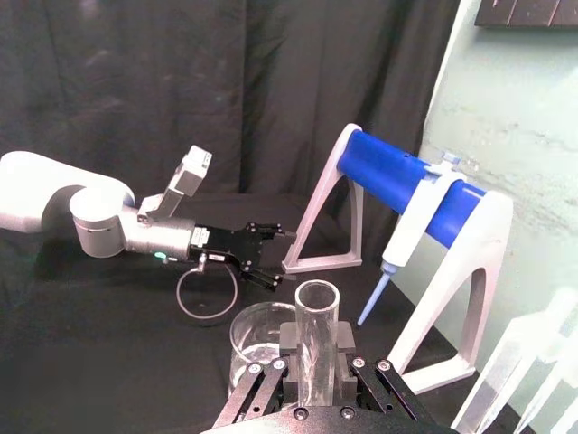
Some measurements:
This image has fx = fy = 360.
<question>Could you check if the point at (30, 387) is closer to the camera than 1 m? Reply YES or NO.</question>
<answer>YES</answer>
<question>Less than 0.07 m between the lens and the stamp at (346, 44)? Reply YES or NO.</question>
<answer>I can't find the stamp in this picture.</answer>
<question>Where in the image can you see a tube?</question>
<answer>(316, 348)</answer>
